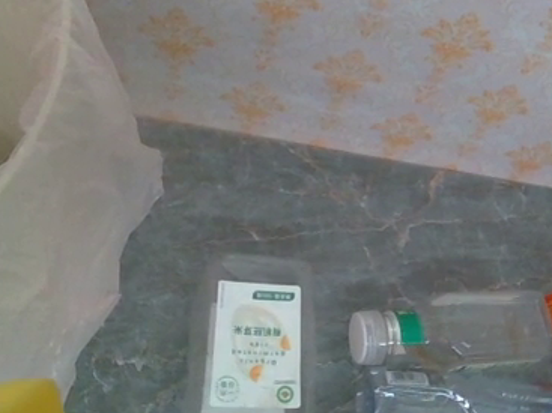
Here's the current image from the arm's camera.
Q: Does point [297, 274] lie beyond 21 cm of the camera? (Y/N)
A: Y.
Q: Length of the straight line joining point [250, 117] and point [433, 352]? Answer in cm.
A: Roughly 26.6 cm.
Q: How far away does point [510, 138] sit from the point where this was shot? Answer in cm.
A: Roughly 55.1 cm.
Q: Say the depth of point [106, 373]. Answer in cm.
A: Roughly 44.1 cm.
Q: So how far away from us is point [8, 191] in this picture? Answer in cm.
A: Roughly 17.3 cm.
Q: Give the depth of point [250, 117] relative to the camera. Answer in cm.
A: Roughly 55.6 cm.
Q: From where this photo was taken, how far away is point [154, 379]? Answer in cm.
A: Roughly 44.4 cm.
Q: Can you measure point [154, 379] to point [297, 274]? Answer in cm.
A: Roughly 12.7 cm.
